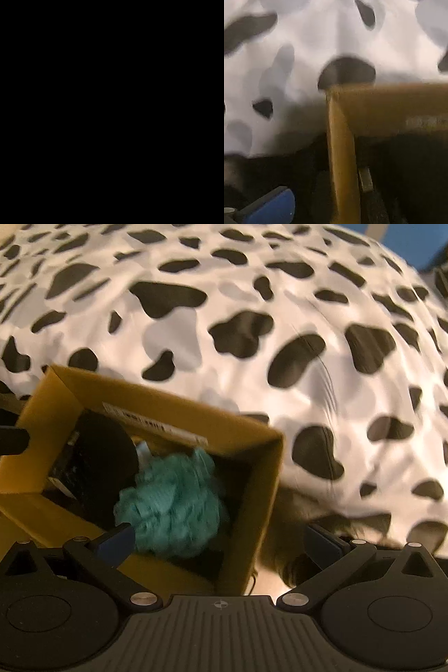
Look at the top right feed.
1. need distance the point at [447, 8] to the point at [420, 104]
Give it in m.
0.104 m
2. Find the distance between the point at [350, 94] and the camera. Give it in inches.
9.1 in
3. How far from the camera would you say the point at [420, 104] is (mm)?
245 mm
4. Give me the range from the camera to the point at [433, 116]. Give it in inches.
10.3 in
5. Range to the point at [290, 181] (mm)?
340 mm
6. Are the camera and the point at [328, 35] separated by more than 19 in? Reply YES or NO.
NO
